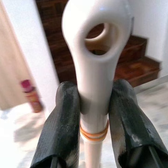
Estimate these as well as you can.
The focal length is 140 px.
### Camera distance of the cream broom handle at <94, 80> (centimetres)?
Around 7.2 cm

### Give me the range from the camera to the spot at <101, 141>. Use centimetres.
Around 11.6 cm

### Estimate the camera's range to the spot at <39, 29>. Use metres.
Around 0.718 m

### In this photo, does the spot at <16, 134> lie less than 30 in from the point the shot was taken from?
Nope

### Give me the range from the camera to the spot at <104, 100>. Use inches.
Around 3.3 in

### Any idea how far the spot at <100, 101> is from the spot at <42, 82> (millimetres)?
Around 825 mm

